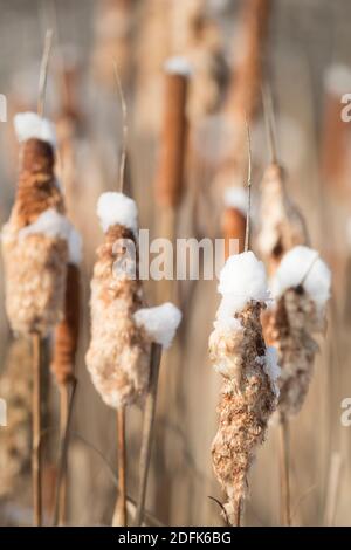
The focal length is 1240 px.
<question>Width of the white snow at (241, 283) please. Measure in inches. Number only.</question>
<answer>1.5</answer>
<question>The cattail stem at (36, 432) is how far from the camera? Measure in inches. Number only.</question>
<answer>40.4</answer>
